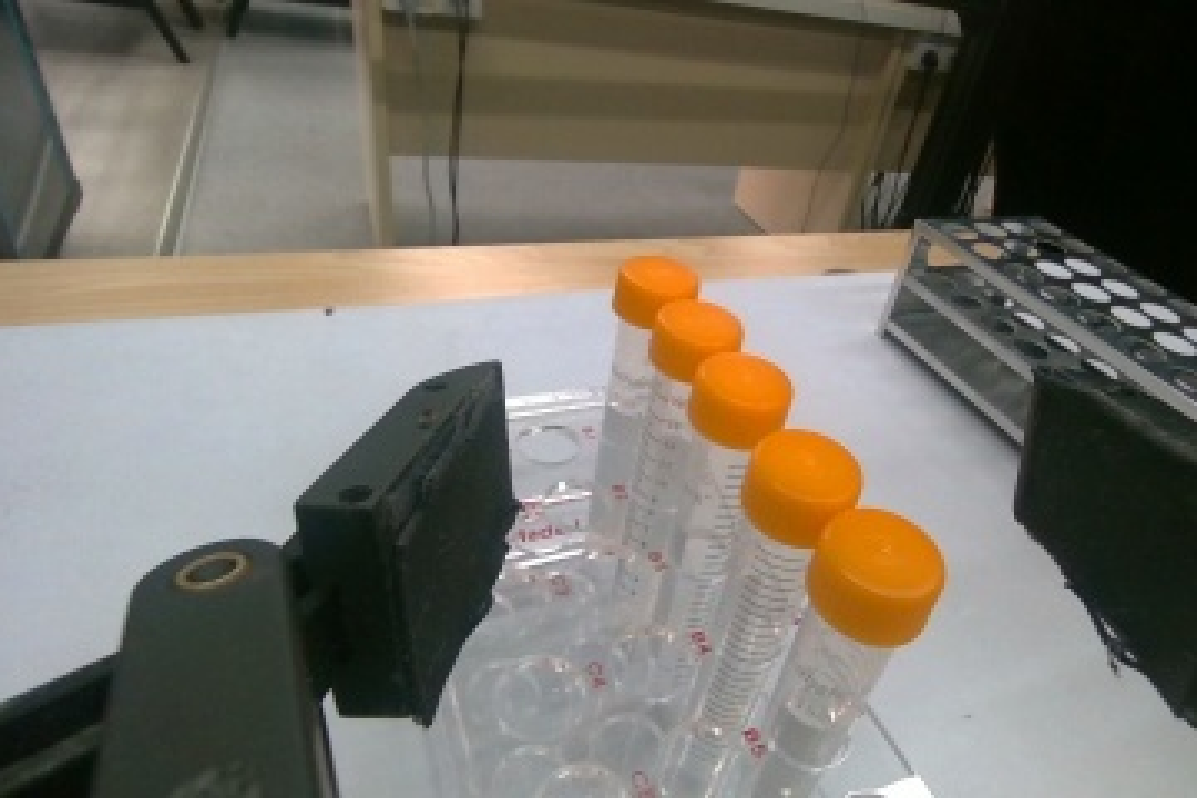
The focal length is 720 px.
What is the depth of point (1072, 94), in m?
1.285
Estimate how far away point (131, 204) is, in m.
1.766
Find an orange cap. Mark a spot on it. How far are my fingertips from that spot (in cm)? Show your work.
Where the fingertips would meet: at (754, 411), depth ≈ 11.2 cm
Orange cap: at (876, 580), depth ≈ 11.2 cm
Ahead = object depth - fingertip depth = 11.2 - 11.2 = 0.0 cm
Right of the fingertips ≈ 1.9 cm
Down from the fingertips ≈ 2.6 cm
Straight-line distance = sqrt(ahead^2 + right^2 + down^2) = sqrt(0.0^2 + 1.9^2 + 2.6^2) = 3.2 cm
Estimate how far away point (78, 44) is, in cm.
262.4
